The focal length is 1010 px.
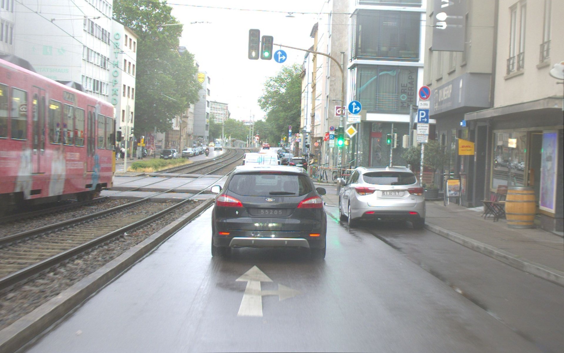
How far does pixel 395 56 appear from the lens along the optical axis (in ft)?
201

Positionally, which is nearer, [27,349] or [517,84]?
[27,349]

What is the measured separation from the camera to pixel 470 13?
1185 inches

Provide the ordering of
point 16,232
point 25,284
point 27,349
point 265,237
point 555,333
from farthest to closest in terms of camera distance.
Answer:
point 16,232
point 265,237
point 25,284
point 555,333
point 27,349

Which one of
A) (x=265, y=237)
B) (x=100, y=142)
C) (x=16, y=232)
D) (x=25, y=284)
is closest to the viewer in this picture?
(x=25, y=284)

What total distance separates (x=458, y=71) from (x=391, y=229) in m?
13.7

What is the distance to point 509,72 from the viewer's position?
1153 inches

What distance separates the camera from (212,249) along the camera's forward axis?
14.9 m

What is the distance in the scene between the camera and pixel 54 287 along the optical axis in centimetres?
1213

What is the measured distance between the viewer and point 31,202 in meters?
25.4

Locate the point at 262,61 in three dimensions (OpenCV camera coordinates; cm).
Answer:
(-75, -478, 4340)

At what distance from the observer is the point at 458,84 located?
35697 mm

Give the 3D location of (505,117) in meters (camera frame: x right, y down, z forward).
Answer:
(5.50, -1.35, 24.57)

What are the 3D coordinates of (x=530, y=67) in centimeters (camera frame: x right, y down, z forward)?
(665, -278, 2668)

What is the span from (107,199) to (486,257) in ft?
67.3

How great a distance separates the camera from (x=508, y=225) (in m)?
25.1

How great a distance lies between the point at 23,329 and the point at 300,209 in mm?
6832

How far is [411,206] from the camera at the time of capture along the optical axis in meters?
23.4

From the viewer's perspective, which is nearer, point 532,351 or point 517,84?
point 532,351

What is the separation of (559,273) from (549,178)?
1142cm

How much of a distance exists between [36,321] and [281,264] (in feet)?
22.3

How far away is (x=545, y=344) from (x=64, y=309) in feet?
14.6

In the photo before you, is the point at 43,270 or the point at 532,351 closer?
the point at 532,351
